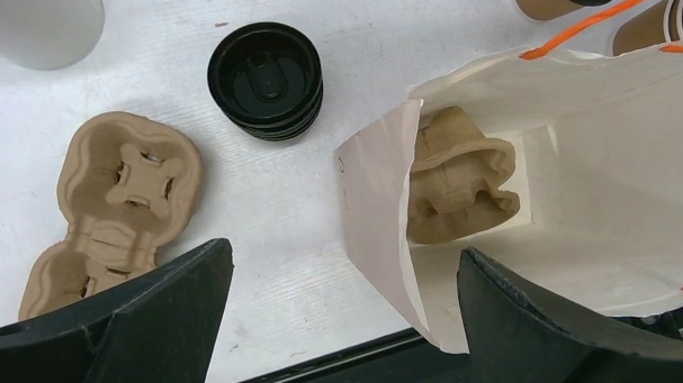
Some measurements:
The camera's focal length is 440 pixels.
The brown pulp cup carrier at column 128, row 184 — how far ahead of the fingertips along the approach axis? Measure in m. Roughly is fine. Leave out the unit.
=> 0.18
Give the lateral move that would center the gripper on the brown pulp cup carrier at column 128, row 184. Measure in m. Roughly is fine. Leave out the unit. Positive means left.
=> 0.21
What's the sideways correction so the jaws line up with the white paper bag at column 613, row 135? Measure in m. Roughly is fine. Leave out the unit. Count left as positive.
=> -0.20
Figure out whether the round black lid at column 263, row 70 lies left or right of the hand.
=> left
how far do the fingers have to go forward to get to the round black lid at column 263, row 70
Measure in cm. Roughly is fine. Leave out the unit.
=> 24
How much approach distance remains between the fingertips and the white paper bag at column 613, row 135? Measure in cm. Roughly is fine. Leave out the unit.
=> 18
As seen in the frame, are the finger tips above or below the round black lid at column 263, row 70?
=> below
